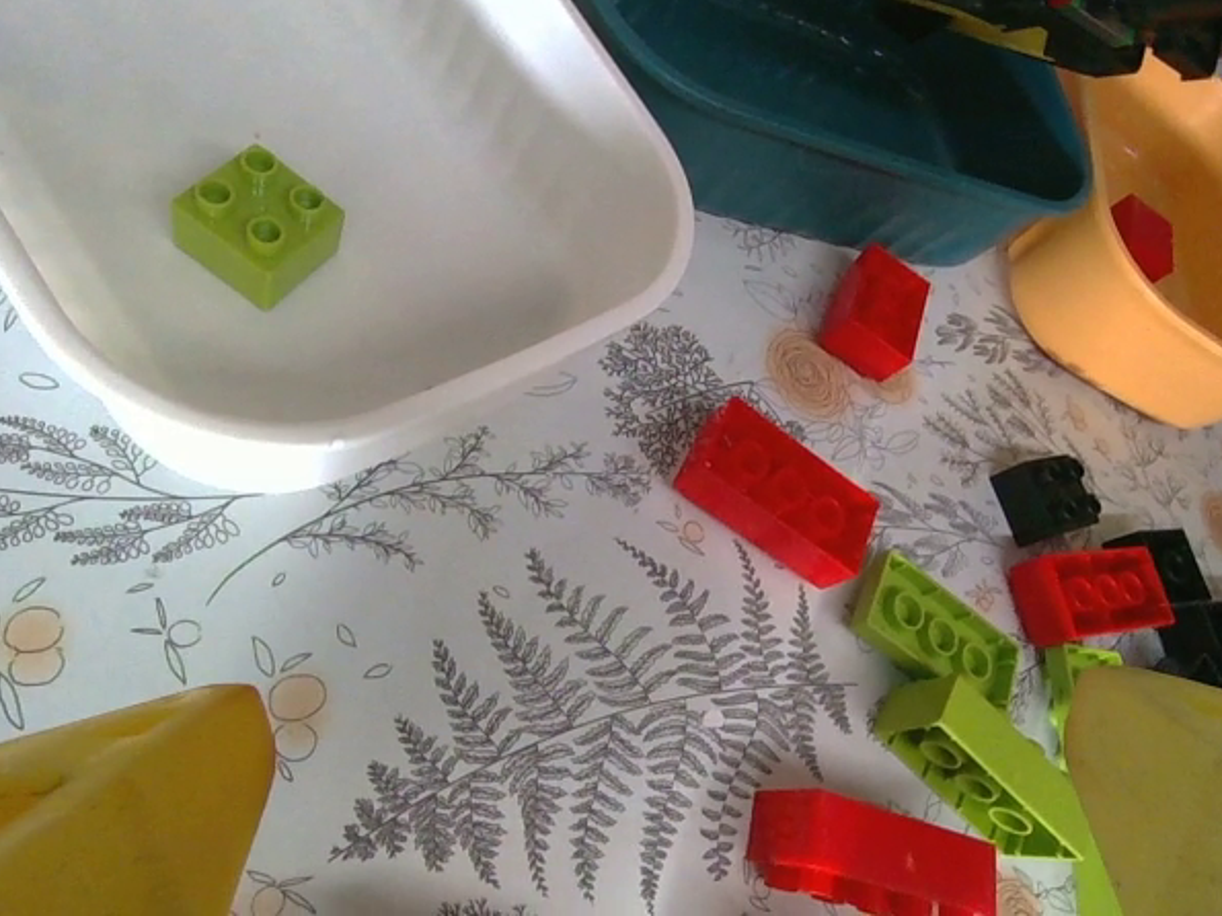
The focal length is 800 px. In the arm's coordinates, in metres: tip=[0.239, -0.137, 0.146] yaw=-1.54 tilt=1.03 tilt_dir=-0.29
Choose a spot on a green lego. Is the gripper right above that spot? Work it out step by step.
Green lego: pixel (255, 222)
Spot straight below the gripper: (422, 791)
Error right in the image ~ -0.067 m
Error up in the image ~ 0.133 m
Image right, in the arm's axes = (cos(yaw), sin(yaw)) = (cos(-1.54), sin(-1.54)) = (0.031, -1.000)
Image up, in the arm's axes = (-sin(yaw), cos(yaw)) = (1.000, 0.031)
Move = error right * image right + error up * image up = -0.067 * (0.031, -1.000) + 0.133 * (1.000, 0.031) = (0.131, 0.071) m
New position = tip + move = (0.239, -0.137) + (0.131, 0.071) = (0.370, -0.066) m
Distance to move = sqrt(0.131**2 + 0.071**2) = 0.149 m
Lined up (within 0.02 m)? 0.149 >= 0.02, so no
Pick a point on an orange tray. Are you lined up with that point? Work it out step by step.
Orange tray: pixel (1200, 350)
Spot straight below the gripper: (422, 791)
Error right in the image ~ 0.299 m
Error up in the image ~ 0.175 m
Image right, in the arm's axes = (cos(yaw), sin(yaw)) = (cos(-1.54), sin(-1.54)) = (0.031, -1.000)
Image up, in the arm's axes = (-sin(yaw), cos(yaw)) = (1.000, 0.031)
Move = error right * image right + error up * image up = 0.299 * (0.031, -1.000) + 0.175 * (1.000, 0.031) = (0.184, -0.294) m
New position = tip + move = (0.239, -0.137) + (0.184, -0.294) = (0.423, -0.431) m
Distance to move = sqrt(0.184**2 + (-0.294)**2) = 0.347 m
Lined up (within 0.02 m)? 0.347 >= 0.02, so no
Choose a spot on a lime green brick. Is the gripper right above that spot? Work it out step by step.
Lime green brick: pixel (958, 742)
Spot straight below the gripper: (422, 791)
Error right in the image ~ 0.150 m
Error up in the image ~ 0.013 m
Image right, in the arm's axes = (cos(yaw), sin(yaw)) = (cos(-1.54), sin(-1.54)) = (0.031, -1.000)
Image up, in the arm's axes = (-sin(yaw), cos(yaw)) = (1.000, 0.031)
Move = error right * image right + error up * image up = 0.150 * (0.031, -1.000) + 0.013 * (1.000, 0.031) = (0.018, -0.150) m
New position = tip + move = (0.239, -0.137) + (0.018, -0.150) = (0.257, -0.287) m
Distance to move = sqrt(0.018**2 + (-0.150)**2) = 0.151 m
Lined up (within 0.02 m)? 0.151 >= 0.02, so no
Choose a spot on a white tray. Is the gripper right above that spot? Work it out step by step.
White tray: pixel (419, 68)
Spot straight below the gripper: (422, 791)
Error right in the image ~ -0.033 m
Error up in the image ~ 0.231 m
Image right, in the arm's axes = (cos(yaw), sin(yaw)) = (cos(-1.54), sin(-1.54)) = (0.031, -1.000)
Image up, in the arm's axes = (-sin(yaw), cos(yaw)) = (1.000, 0.031)
Move = error right * image right + error up * image up = -0.033 * (0.031, -1.000) + 0.231 * (1.000, 0.031) = (0.230, 0.040) m
New position = tip + move = (0.239, -0.137) + (0.230, 0.040) = (0.469, -0.097) m
Distance to move = sqrt(0.230**2 + 0.040**2) = 0.233 m
Lined up (within 0.02 m)? 0.233 >= 0.02, so no
